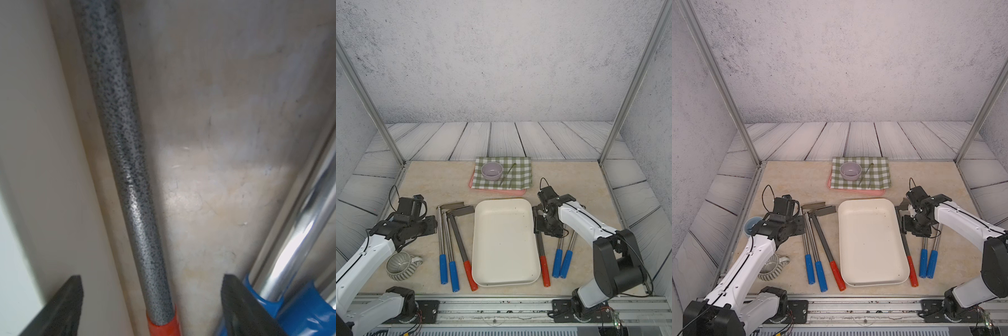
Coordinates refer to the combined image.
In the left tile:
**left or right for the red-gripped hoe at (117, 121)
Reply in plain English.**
In this image, the red-gripped hoe at (117, 121) sits on the gripper's left.

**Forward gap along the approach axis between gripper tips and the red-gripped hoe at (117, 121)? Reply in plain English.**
The forward offset of the red-gripped hoe at (117, 121) from the gripper's fingertips along the approach axis is 3.9 cm.

